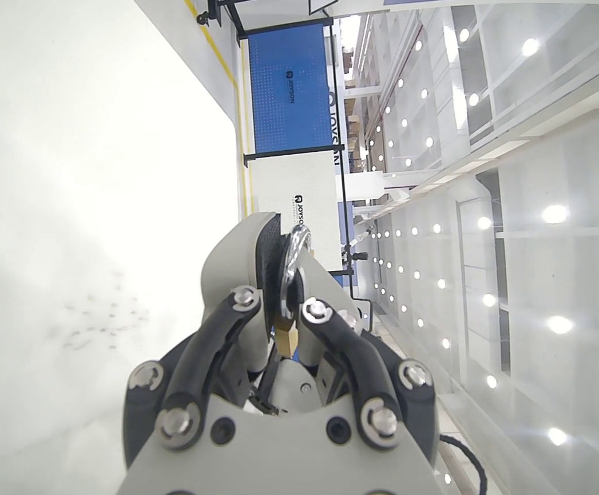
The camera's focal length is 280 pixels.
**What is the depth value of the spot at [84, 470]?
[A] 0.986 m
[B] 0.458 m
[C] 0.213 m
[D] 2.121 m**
C

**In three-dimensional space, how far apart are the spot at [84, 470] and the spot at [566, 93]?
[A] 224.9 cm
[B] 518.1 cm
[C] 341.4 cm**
B

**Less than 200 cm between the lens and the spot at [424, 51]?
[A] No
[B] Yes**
A

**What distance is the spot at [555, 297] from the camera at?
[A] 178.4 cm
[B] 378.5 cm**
B

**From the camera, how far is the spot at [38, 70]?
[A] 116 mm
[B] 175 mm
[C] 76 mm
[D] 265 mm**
B

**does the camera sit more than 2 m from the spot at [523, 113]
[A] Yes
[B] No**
A

